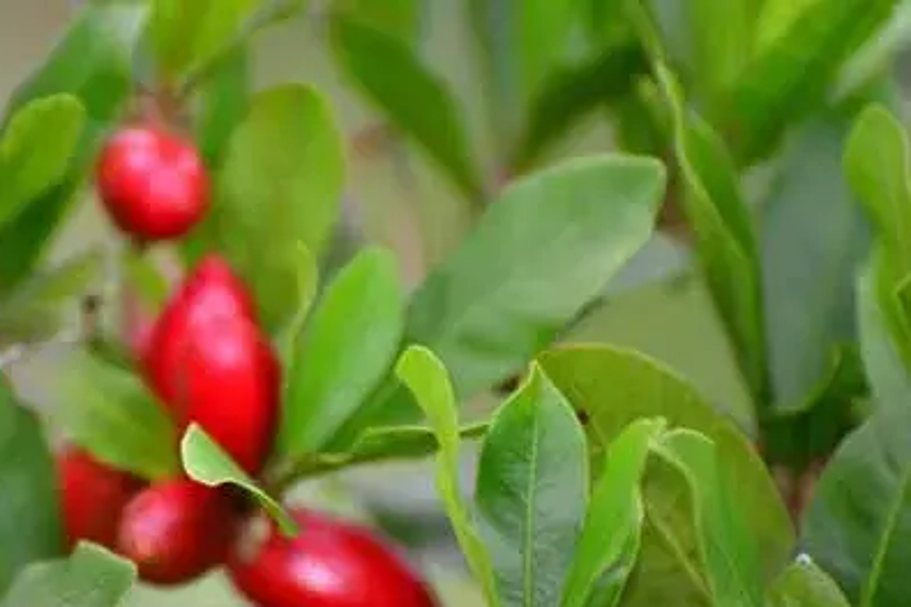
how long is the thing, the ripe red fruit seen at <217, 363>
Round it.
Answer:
1 in.
